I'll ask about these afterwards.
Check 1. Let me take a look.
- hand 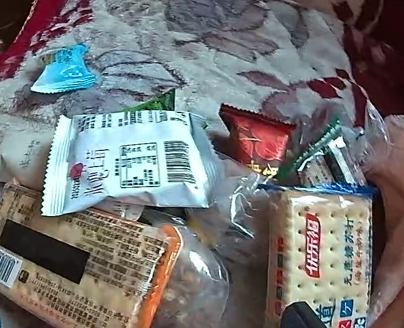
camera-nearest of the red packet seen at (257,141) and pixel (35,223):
pixel (35,223)
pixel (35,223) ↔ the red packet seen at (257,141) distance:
13 centimeters
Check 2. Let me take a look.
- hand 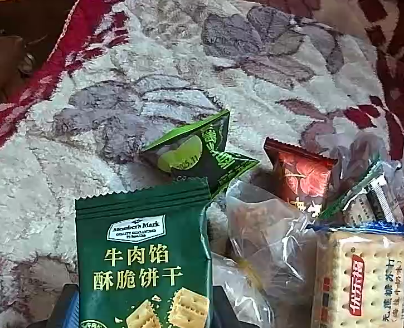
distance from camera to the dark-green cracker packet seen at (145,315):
10 centimeters
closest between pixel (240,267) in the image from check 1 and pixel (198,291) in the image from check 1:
pixel (198,291) in the image from check 1
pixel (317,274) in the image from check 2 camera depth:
16 centimeters
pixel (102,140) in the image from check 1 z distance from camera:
16 centimeters
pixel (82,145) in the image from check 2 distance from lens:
25 centimeters
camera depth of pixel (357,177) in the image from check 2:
21 centimeters
